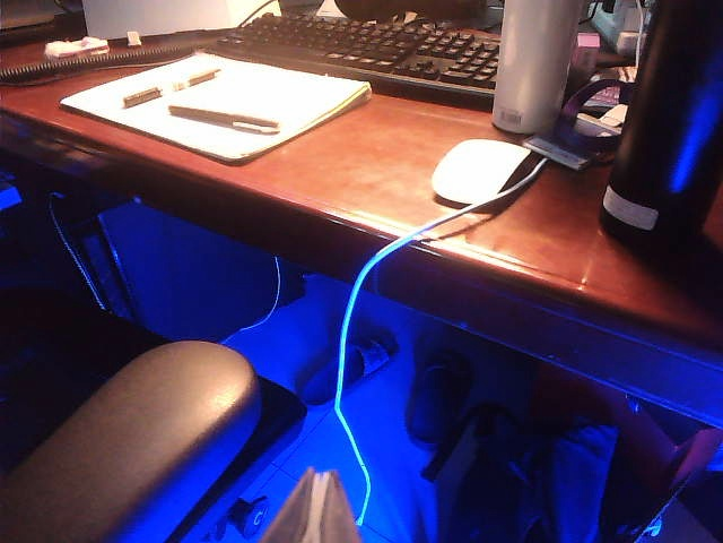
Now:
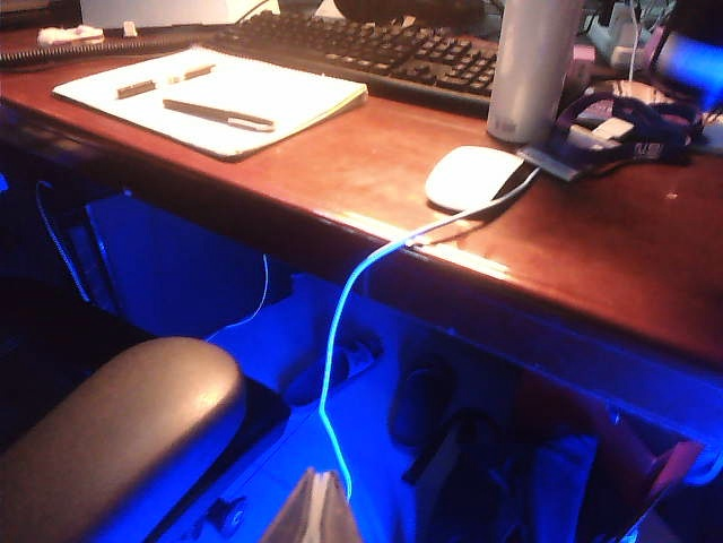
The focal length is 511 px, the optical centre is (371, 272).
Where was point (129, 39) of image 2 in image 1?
[133, 48]
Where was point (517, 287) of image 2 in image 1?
[527, 278]
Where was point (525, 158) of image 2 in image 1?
[532, 149]
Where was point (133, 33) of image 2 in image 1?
[138, 42]
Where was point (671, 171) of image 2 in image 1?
hidden
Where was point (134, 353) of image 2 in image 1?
[150, 357]
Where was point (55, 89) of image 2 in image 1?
[63, 101]
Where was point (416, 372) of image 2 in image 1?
[431, 368]
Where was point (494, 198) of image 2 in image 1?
[501, 190]
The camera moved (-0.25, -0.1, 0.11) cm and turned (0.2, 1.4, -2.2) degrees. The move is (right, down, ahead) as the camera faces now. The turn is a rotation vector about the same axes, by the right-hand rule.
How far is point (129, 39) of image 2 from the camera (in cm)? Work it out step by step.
In image 1: (133, 48)
Lens distortion: small
Without the rotation = (133, 48) rotated by (-0.2, -1.4, 2.2) degrees = (127, 38)
Shift in x = 127 - 129 = -2 px, too small to triangulate
Estimated depth: about 75.7 cm
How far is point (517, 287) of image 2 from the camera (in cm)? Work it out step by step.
In image 1: (527, 278)
Lens distortion: small
Without the rotation = (527, 278) rotated by (-0.2, -1.4, 2.2) degrees = (513, 285)
Shift in x = 513 - 517 = -4 px, too small to triangulate
Estimated depth: about 32.8 cm
